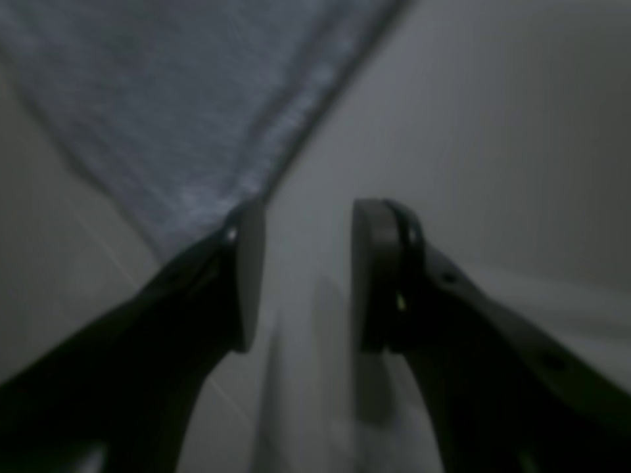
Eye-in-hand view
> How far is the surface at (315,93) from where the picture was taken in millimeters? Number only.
149
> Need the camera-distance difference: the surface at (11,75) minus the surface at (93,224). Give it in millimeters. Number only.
56
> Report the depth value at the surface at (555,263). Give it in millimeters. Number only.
107
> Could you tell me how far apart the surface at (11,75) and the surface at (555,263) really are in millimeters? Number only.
372
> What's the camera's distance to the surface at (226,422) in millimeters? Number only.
164
